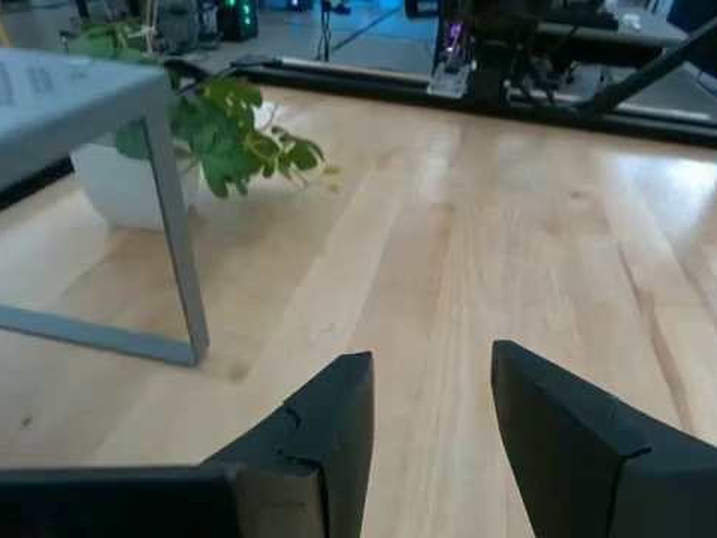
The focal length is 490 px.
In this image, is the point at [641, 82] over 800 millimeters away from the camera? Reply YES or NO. NO
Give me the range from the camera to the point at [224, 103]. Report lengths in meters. around 0.357 meters
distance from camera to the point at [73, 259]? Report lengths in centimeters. around 35.1 centimeters
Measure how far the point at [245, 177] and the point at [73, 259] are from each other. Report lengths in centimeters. around 13.9 centimeters
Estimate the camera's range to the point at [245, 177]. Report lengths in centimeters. around 33.2 centimeters
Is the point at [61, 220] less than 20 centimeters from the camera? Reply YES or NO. NO
